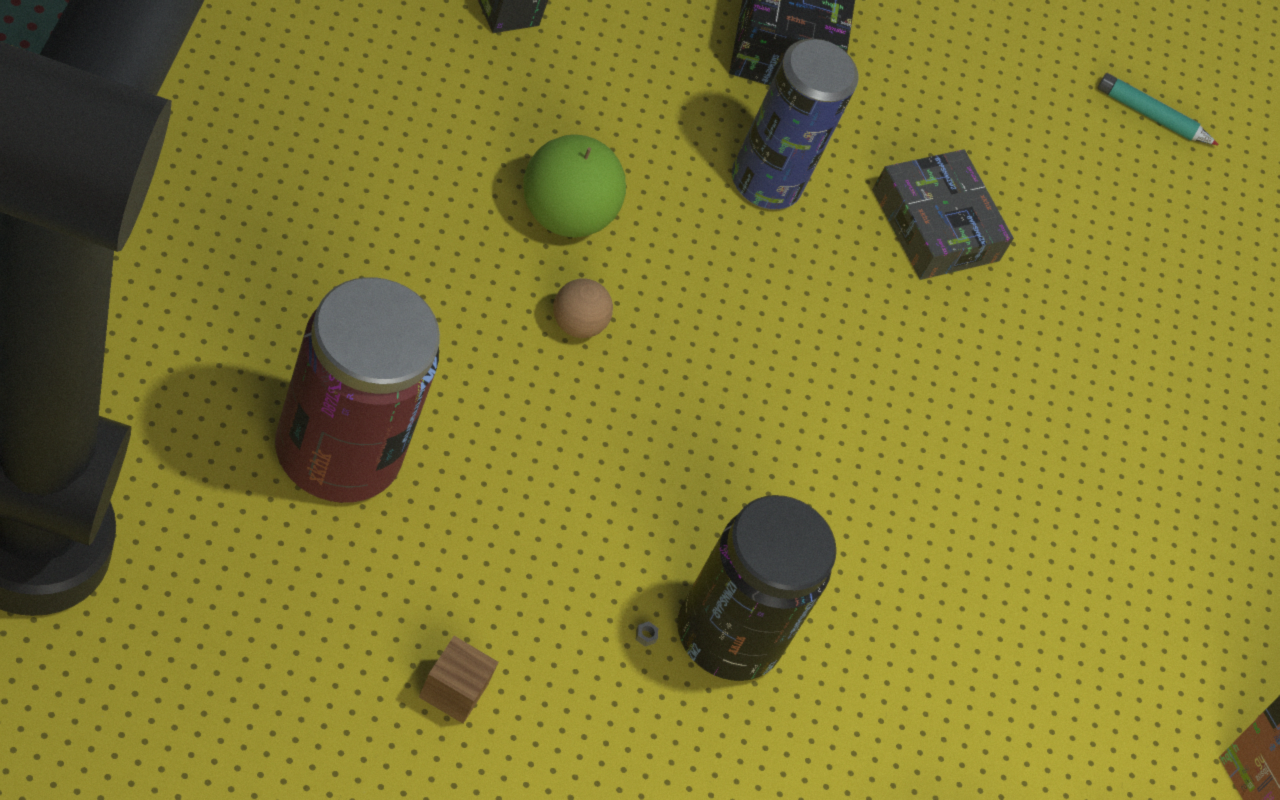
1. I want to know how far the spot at (290, 463) is from the camera. I need it in feet.
Close to 5.9 feet.
2. I want to know how far the can at (794, 123) is from the camera. I need it in feet.
Close to 6.4 feet.
3. I want to know how far the nut at (646, 628) is from the camera. I need it in feet.
Close to 6.0 feet.
4. I want to know how far the ball at (583, 308) is from the camera. I need it in feet.
Close to 6.3 feet.
